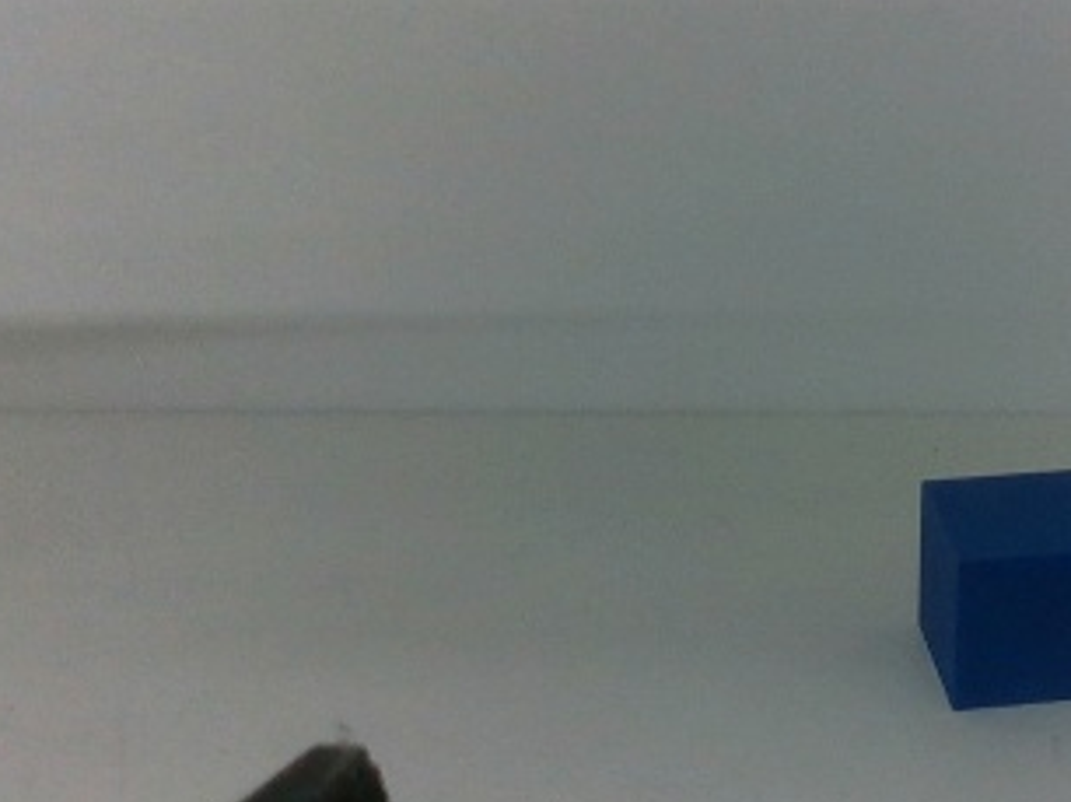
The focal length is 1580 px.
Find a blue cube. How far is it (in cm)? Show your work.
Location: (1023, 548)
Edge pixels: (1017, 474), (1033, 701)
Span in the image = sqrt((1033 - 1017)**2 + (701 - 474)**2) = 228 px
Real span ~ 6.7 cm
Distance from the camera = focal length * real span / span in the image = 1580 * 6.7 / 228 = 46.4 cm
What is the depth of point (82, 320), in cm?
64.5
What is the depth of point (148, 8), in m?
0.589
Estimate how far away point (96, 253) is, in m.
0.632
